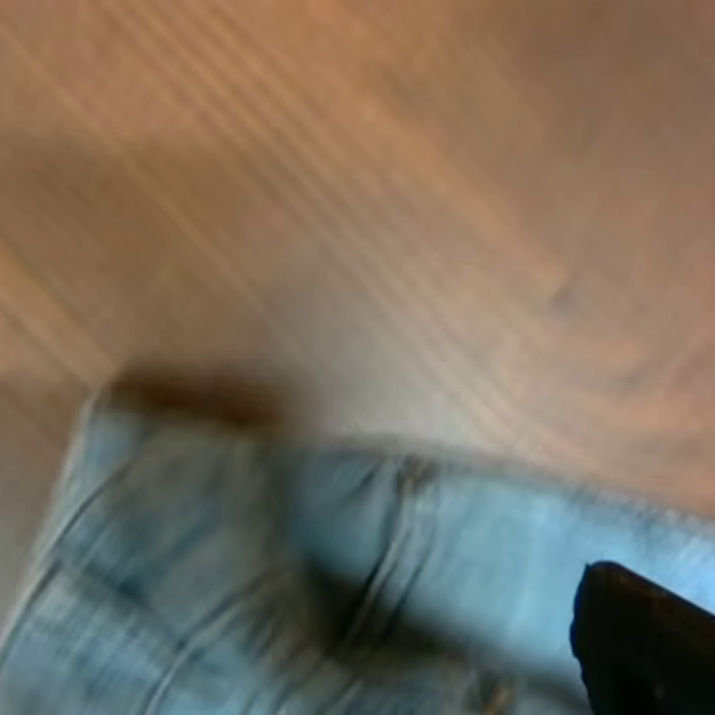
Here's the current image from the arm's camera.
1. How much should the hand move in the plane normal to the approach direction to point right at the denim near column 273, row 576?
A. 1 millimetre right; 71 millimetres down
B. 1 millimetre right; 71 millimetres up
A
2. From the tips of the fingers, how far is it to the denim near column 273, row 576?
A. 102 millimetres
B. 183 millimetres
A
